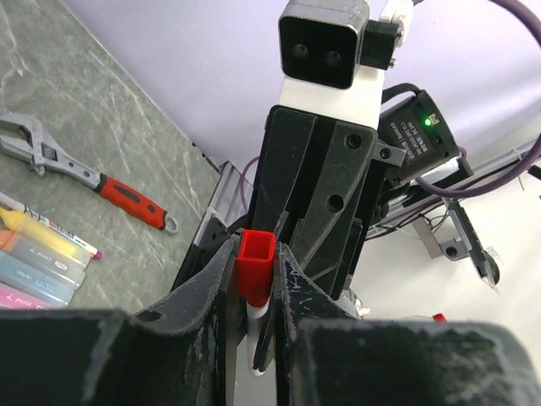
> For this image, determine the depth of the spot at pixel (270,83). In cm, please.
69.0
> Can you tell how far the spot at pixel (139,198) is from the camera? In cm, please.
50.1
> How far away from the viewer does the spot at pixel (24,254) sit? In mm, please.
345
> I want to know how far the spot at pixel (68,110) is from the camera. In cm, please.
49.5
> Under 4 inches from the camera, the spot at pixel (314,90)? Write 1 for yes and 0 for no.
0
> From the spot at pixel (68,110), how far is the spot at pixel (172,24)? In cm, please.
26.5
